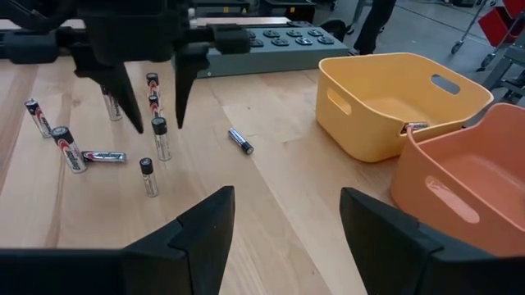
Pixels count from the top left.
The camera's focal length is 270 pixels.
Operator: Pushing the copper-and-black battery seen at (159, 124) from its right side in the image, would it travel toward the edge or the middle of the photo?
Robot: the edge
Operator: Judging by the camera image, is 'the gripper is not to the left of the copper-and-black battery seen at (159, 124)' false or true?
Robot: true
